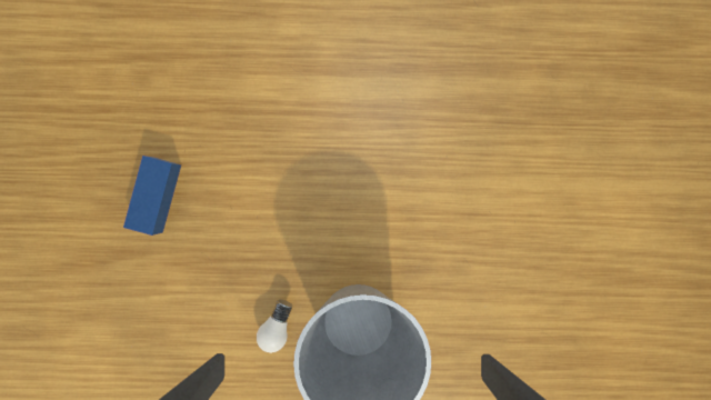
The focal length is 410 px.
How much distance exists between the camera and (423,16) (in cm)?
33.9

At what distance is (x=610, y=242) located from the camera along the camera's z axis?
35.0cm

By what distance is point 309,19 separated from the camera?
336 mm

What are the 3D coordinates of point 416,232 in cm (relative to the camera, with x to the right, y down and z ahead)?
(5.1, 2.8, 34.4)

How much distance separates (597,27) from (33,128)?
0.47 m

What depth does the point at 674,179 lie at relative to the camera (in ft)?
1.15

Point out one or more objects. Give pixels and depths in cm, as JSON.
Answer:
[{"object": "bulb", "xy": [274, 328], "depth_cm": 32.2}, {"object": "block", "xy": [152, 196], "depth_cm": 31.7}, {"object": "cup", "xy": [362, 350], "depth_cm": 34.2}]

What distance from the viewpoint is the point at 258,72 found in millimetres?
336

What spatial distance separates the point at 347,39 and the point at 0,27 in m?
0.28

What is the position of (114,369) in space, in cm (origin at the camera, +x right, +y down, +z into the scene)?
(-20.1, 14.2, 34.0)

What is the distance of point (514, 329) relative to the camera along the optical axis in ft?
1.15

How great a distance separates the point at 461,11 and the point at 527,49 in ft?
0.21

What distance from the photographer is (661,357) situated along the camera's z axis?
0.35m

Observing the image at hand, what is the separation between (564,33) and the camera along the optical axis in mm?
343

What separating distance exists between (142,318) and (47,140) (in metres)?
0.17
